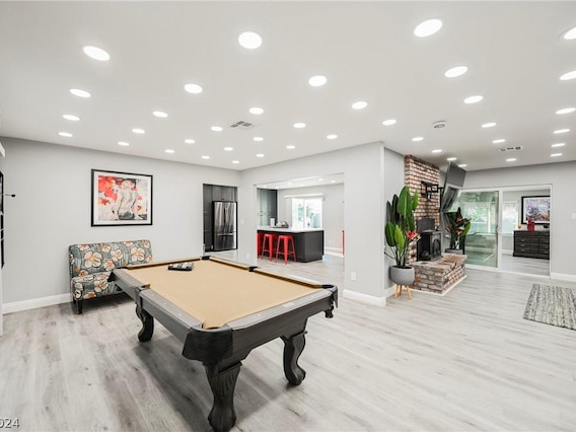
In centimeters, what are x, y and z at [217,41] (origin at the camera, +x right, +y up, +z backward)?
(-45, 111, -166)

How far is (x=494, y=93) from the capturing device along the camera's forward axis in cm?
248

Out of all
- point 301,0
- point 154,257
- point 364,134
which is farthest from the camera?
point 154,257

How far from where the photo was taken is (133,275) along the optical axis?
8.95 ft

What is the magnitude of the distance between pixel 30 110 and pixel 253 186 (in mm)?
4255

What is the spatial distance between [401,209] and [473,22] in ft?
10.2

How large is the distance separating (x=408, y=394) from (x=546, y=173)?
671cm

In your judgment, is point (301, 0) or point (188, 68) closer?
point (301, 0)

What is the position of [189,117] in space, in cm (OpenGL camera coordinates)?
(-114, 113, -299)

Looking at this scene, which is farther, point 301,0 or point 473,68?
point 473,68

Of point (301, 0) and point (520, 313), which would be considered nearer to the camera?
point (301, 0)

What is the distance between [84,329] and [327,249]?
799cm

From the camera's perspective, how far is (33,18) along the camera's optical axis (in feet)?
4.74

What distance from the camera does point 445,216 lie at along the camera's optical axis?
7.60 m

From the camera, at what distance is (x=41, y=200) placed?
3940 mm

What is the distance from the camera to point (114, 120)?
3057mm

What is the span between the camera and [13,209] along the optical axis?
372cm

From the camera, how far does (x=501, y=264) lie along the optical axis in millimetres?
7253

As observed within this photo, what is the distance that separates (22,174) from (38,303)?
1945 mm

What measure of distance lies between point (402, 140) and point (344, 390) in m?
3.41

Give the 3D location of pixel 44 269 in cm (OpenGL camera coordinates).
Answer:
(-376, -82, -396)

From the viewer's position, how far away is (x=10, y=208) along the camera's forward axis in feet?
12.1

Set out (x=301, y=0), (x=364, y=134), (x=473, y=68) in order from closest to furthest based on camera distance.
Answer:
(x=301, y=0), (x=473, y=68), (x=364, y=134)
